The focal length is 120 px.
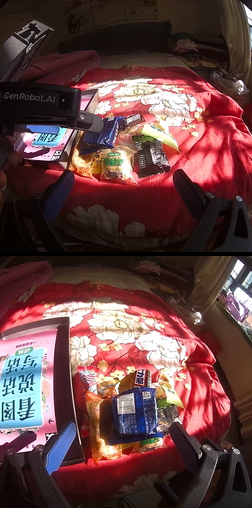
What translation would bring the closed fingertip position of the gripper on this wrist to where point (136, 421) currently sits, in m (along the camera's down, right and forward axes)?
(0.003, 0.014, 0.005)

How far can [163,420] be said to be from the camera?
0.595 feet

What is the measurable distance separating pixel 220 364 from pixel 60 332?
1.679 m

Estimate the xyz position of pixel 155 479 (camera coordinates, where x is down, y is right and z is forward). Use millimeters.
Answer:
(167, 52, 152)

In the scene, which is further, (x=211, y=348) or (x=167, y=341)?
(x=211, y=348)

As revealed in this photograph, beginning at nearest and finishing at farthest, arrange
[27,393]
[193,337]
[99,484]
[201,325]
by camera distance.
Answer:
[99,484] → [27,393] → [193,337] → [201,325]

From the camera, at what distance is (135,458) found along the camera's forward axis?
0.529ft

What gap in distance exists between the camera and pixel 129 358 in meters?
0.237

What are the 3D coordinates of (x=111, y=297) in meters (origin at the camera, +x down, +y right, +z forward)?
(-0.332, -0.056, 0.385)

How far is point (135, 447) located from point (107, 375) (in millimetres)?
131

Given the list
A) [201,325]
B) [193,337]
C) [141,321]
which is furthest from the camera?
[201,325]

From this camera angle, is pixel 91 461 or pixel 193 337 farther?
pixel 193 337

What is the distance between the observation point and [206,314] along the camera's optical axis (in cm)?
113.8

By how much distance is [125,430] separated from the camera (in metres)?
0.128

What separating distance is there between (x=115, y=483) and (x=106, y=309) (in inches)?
17.05

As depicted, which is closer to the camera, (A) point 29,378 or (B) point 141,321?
(A) point 29,378

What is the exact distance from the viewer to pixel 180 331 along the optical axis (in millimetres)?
376

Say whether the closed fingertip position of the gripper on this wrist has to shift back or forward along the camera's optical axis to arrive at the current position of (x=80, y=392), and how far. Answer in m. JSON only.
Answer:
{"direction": "forward", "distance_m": 0.043}

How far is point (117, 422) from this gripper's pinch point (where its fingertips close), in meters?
0.008

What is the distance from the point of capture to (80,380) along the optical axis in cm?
17.8

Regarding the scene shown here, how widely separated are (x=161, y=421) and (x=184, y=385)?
13.0 cm

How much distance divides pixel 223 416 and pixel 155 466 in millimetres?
253

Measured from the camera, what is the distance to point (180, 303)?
3.736 ft

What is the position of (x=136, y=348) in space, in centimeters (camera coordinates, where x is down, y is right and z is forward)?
(-7.1, 2.2, 25.1)

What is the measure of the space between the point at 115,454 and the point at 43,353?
0.230 metres

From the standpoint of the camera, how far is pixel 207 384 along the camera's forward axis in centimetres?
27.6

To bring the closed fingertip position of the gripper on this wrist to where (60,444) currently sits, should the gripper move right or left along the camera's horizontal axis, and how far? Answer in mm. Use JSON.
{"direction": "left", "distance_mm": 48}
